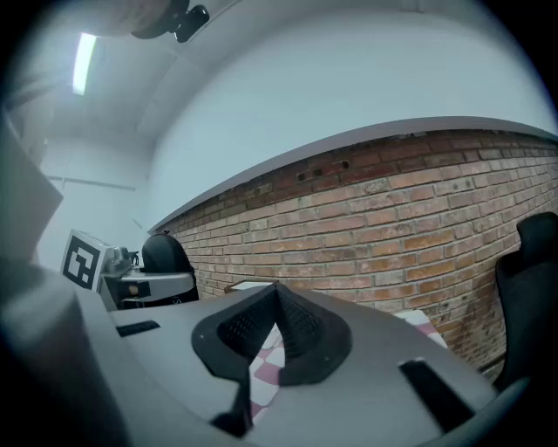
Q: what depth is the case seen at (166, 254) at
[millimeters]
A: approximately 154 mm
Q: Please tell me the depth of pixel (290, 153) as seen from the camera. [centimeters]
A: approximately 46.1 cm
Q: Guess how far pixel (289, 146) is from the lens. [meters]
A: approximately 0.440 m
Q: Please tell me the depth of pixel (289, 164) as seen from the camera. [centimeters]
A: approximately 58.7 cm
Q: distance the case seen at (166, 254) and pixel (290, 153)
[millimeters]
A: approximately 478 mm
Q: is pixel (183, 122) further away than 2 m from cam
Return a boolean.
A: false
